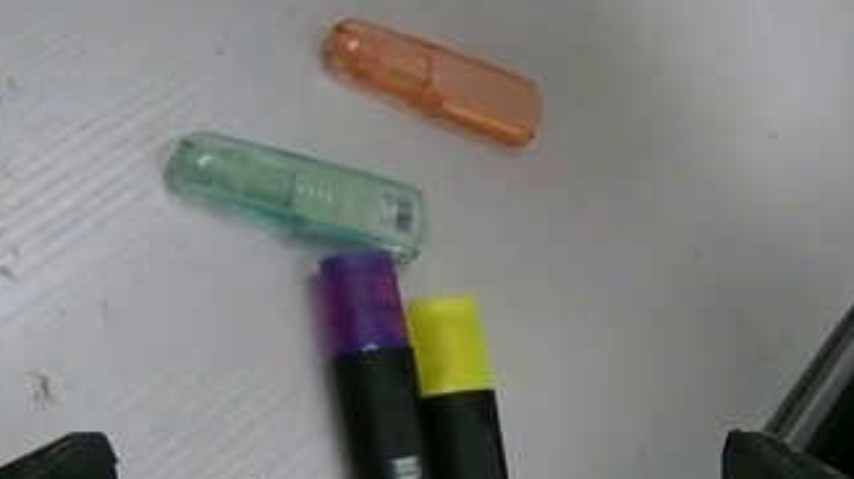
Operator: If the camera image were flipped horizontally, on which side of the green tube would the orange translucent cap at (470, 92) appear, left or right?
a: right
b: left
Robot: b: left
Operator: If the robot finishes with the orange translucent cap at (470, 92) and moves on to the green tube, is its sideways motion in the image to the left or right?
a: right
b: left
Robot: b: left
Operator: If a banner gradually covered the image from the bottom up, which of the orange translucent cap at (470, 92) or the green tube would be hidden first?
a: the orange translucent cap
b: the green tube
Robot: b: the green tube
